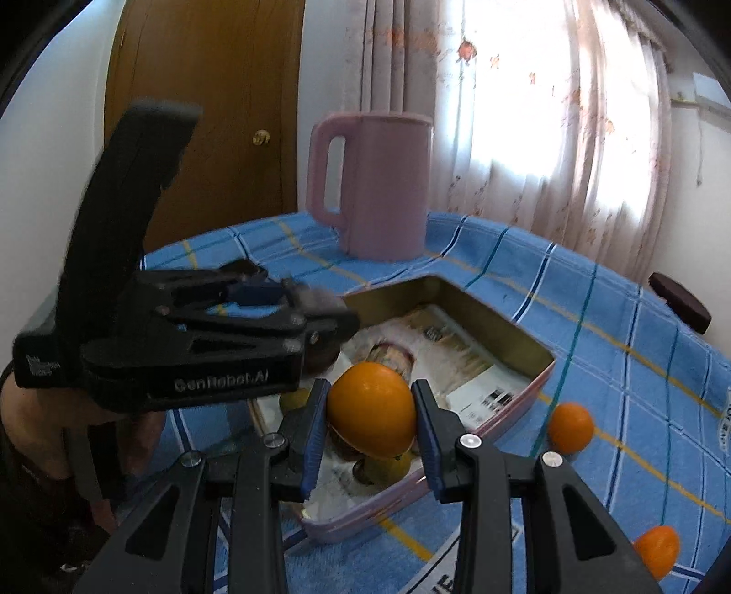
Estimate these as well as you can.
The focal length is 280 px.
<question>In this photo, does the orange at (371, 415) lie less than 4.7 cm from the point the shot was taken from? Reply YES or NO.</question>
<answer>NO</answer>
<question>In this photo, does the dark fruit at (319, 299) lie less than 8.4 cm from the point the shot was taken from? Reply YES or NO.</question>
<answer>NO</answer>
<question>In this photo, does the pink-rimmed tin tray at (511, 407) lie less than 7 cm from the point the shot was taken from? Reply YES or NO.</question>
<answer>NO</answer>
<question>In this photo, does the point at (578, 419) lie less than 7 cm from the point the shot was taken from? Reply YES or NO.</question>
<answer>NO</answer>
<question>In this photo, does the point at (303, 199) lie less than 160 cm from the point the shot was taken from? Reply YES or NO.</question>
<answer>YES</answer>
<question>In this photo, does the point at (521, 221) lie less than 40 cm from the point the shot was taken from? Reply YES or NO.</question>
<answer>NO</answer>
